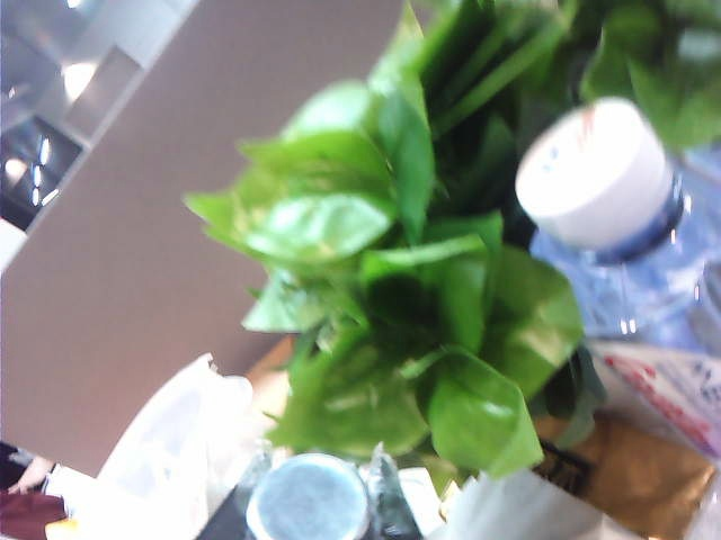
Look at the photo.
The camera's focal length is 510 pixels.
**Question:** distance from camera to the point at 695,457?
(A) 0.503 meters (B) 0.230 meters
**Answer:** B

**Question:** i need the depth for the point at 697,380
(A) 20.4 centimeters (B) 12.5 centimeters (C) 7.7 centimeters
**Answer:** B

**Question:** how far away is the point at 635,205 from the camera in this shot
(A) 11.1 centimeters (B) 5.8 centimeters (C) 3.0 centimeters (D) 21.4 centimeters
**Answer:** A

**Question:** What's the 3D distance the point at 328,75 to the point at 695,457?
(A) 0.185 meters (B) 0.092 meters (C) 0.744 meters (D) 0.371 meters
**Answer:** D

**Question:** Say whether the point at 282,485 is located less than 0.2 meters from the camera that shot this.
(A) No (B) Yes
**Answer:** B

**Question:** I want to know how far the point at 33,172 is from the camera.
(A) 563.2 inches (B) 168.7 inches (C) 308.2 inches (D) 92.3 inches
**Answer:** B

